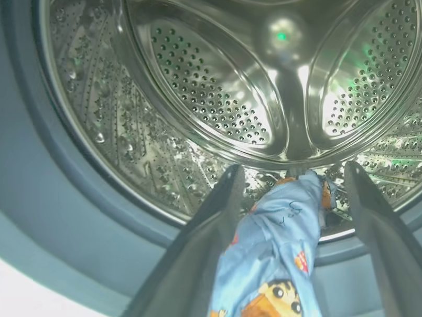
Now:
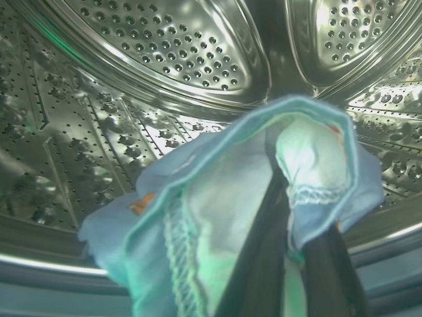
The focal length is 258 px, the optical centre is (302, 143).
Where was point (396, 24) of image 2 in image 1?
[376, 116]
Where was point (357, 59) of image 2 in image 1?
[349, 134]
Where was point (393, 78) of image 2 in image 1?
[372, 150]
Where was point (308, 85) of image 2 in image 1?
[313, 147]
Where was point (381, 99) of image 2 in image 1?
[363, 164]
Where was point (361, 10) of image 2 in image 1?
[354, 103]
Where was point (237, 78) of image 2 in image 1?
[264, 137]
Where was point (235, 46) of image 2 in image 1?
[266, 116]
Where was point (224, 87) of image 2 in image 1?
[253, 142]
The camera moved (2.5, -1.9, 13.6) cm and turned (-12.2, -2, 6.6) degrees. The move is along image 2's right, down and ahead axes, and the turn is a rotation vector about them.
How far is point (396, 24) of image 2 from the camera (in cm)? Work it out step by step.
In image 1: (376, 116)
Lens distortion: small
Corrected for the turn = (376, 116) rotated by (12.2, 2, -6.6) degrees = (383, 48)
Shift in y = 48 − 24 = 24 px
Pixels from centre = 48 − 143 = -95 px
Depth = (focal length × move down − pixels from centre × move ahead) ÷ shift = (258 × (-1.9) − (-95) × 13.6) ÷ 24 = (-490.2 − (-1292)) ÷ 24 = 801.8 ÷ 24 = 33.4 cm
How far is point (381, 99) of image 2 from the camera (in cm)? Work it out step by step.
In image 1: (363, 164)
Lens distortion: small
Corrected for the turn = (363, 164) rotated by (12.2, 2, -6.6) degrees = (372, 101)
Shift in x = 372 − 381 = -9 px, too small to triangulate
Depth by eye ≈ 33.7 cm
